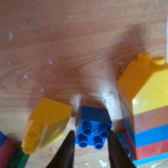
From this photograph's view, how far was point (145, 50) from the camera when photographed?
8.2cm

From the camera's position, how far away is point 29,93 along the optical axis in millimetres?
97

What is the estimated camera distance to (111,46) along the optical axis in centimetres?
8.0

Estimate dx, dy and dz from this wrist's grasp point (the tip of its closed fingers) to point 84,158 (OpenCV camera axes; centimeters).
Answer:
(-0.5, 5.3, 4.4)

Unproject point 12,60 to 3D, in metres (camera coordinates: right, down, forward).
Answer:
(-0.061, -0.019, 0.084)

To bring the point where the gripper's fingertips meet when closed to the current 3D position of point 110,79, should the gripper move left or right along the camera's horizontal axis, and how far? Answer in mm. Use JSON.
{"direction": "right", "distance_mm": 20}

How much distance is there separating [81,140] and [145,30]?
0.107m

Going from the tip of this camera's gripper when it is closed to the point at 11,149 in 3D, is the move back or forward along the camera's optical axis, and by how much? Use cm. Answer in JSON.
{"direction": "forward", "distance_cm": 2.3}

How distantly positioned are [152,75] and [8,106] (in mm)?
132

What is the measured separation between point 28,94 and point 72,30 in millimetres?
71

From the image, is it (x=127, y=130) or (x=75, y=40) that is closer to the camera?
(x=75, y=40)

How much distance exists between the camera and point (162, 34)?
0.077 metres

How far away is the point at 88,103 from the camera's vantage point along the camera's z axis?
0.337 ft

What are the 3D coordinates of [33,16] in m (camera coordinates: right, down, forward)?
(-0.038, -0.047, 0.071)

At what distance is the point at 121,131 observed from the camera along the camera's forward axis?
0.121 metres

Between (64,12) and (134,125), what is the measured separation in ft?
0.330

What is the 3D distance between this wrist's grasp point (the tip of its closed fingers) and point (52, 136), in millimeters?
36

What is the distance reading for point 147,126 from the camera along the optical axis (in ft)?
0.252

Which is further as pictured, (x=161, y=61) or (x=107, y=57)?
(x=107, y=57)

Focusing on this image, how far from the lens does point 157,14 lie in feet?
0.232

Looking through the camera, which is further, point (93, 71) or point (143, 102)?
point (93, 71)

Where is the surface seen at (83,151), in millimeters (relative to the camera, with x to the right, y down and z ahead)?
(-1, 88, 134)

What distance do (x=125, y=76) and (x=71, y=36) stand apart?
57mm

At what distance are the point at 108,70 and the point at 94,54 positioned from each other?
0.019 m

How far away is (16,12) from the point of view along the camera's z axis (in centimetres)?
7.0
